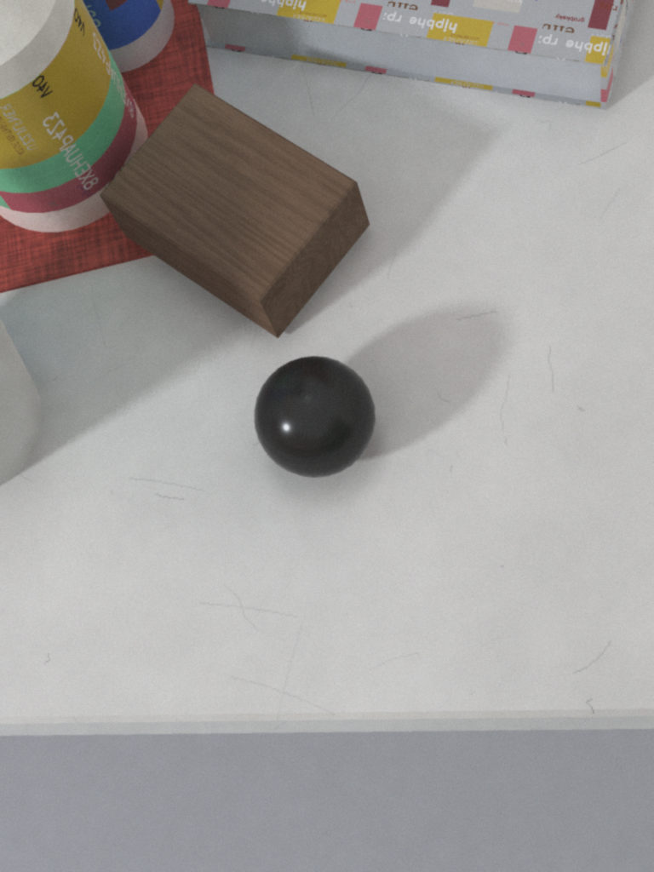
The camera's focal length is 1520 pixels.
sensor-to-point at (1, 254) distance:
56 cm
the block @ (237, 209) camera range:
51 cm
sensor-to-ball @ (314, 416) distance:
48 cm
